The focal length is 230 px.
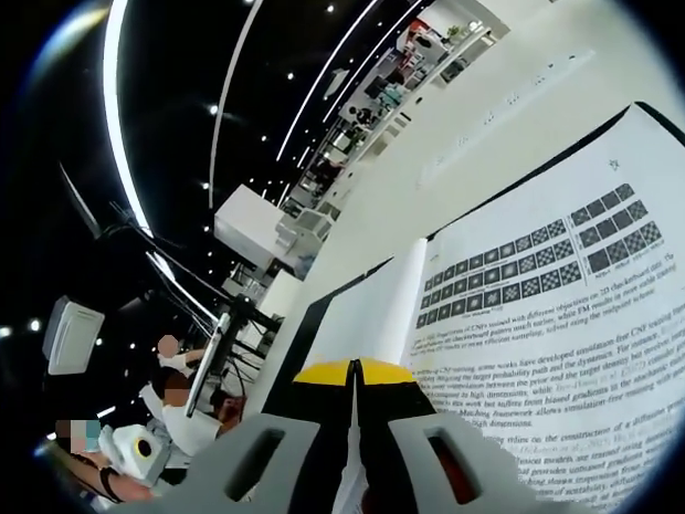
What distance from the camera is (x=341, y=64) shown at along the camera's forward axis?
4.408 meters

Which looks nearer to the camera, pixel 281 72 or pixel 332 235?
pixel 332 235

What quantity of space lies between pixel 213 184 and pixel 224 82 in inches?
81.94

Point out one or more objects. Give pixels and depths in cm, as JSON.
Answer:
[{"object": "printed page", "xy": [540, 289], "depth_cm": 6.3}]

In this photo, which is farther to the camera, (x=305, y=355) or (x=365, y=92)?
(x=365, y=92)

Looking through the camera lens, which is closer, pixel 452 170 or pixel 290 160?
pixel 452 170

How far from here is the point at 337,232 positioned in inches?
23.99

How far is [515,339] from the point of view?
6.3 centimetres

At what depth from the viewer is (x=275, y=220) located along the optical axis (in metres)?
4.529

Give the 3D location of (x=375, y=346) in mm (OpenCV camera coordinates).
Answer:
(22, 60, 148)

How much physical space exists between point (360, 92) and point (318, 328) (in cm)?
575.0

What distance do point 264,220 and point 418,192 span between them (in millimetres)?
4554

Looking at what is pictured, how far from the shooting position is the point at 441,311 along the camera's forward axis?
10.8 cm

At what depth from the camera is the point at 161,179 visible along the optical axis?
2470 mm

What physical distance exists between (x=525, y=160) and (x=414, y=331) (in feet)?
0.457

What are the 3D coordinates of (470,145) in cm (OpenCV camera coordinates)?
(13.9, -12.4, 20.8)

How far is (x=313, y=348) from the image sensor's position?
0.266 metres

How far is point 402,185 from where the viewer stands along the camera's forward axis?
0.347 meters
